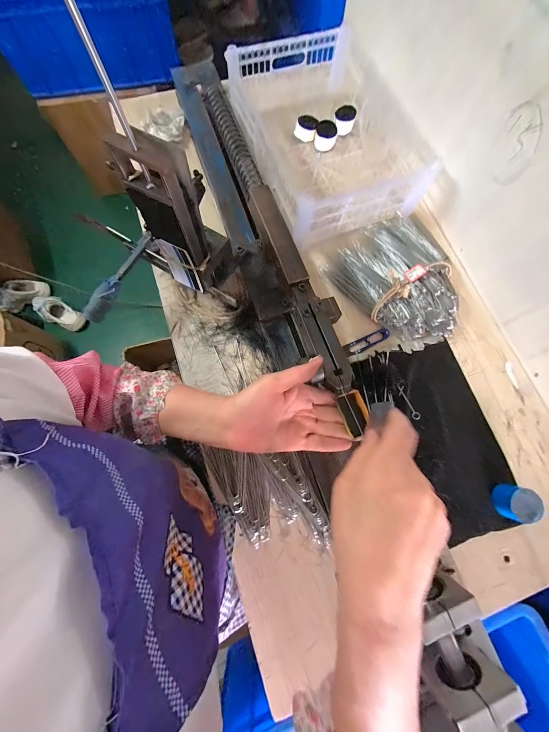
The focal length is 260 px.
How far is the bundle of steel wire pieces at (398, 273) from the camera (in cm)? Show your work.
Opposite edges: (355, 237), (451, 332)
True span ≈ 26.2 cm
Apparent span = √((451 - 355)² + (332 - 237)²) = 135 px
Depth = focal length × true span / apparent span = 260 × 26.2 / 135 = 50.5 cm
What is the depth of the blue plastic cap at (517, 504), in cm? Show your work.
Opposite edges: (491, 498), (544, 510)
True span ≈ 8.6 cm
Apparent span = √((544 - 491)² + (510 - 498)²) = 54 px
Depth = focal length × true span / apparent span = 260 × 8.6 / 54 = 41.4 cm
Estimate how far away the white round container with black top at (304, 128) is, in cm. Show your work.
Opposite edges: (309, 114), (301, 142)
True span ≈ 6.5 cm
Apparent span = √((309 - 301)² + (142 - 114)²) = 29 px
Depth = focal length × true span / apparent span = 260 × 6.5 / 29 = 58.3 cm
